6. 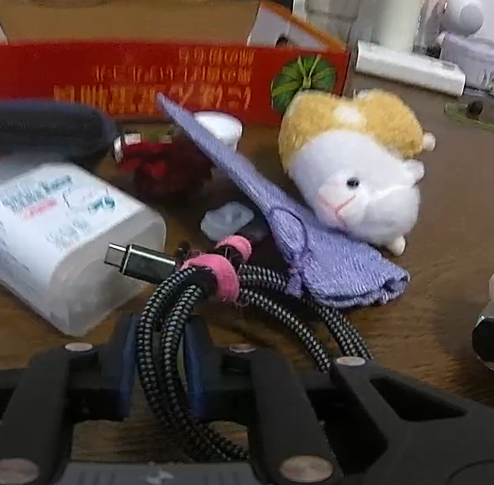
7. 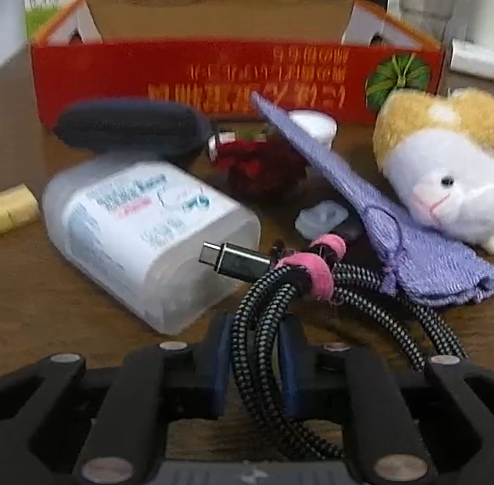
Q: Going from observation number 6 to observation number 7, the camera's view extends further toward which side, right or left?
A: Left
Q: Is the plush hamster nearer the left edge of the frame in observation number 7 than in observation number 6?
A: No
